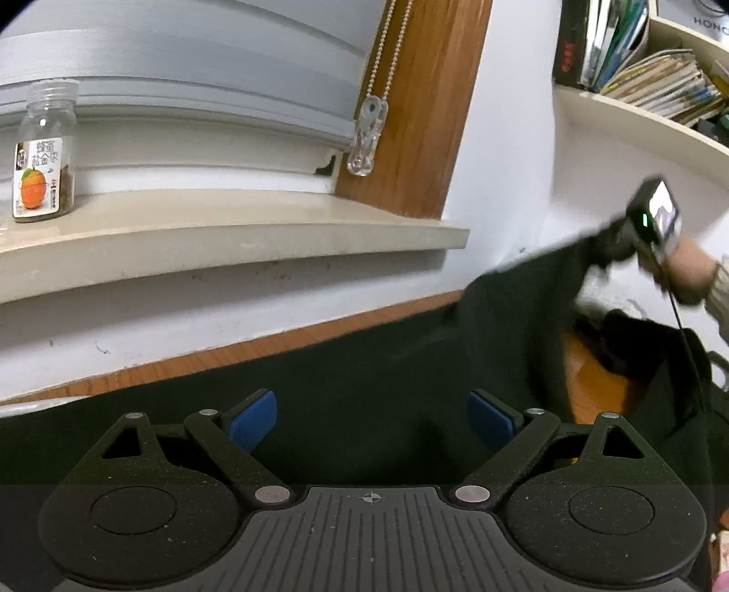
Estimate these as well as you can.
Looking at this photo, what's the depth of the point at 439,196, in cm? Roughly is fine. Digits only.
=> 38
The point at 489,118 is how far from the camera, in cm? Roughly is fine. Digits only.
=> 44
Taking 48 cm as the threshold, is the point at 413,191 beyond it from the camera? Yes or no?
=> no
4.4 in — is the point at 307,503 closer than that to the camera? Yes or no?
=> yes
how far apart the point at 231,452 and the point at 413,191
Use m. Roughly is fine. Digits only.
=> 0.33
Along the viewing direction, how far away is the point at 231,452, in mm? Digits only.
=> 73
